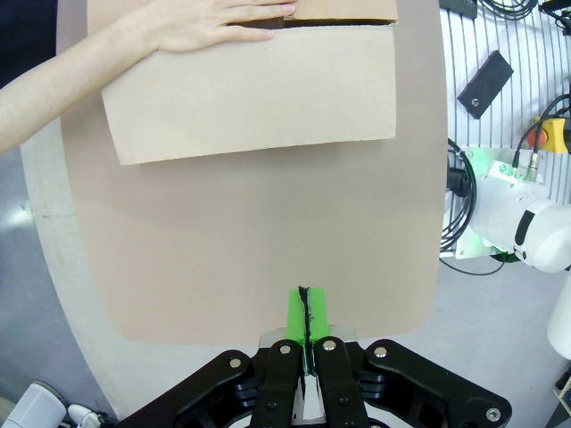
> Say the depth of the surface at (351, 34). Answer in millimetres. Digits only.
289
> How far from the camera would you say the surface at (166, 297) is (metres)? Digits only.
0.515
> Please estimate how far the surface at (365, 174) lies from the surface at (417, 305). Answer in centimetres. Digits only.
25.2
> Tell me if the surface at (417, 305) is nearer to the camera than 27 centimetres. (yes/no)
no
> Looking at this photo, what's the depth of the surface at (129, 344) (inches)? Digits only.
64.8
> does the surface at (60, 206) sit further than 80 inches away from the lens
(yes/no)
no
